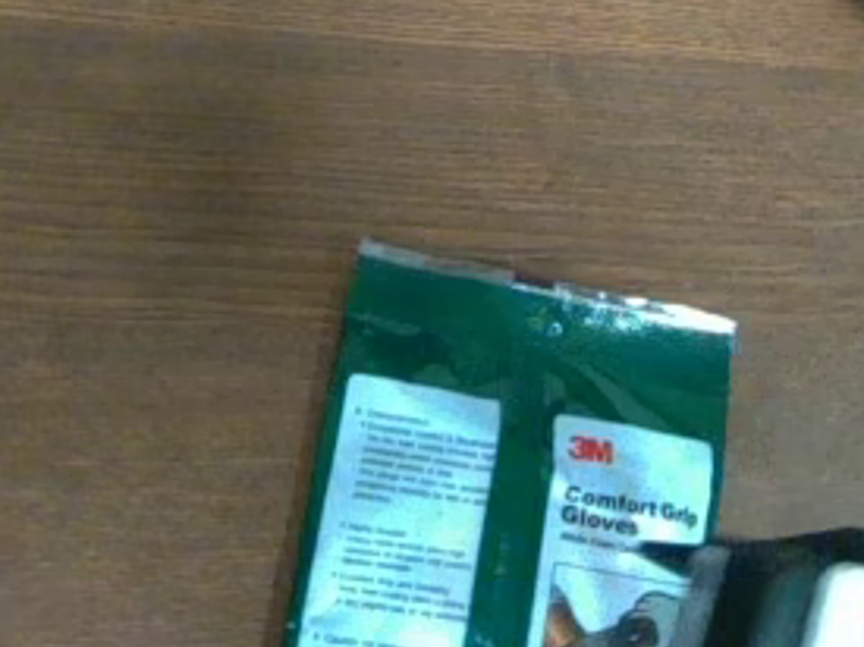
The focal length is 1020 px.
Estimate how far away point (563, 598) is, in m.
0.33
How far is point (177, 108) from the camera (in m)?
0.35
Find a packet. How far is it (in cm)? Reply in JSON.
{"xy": [519, 456], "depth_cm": 34.4}
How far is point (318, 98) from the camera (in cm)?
36.6
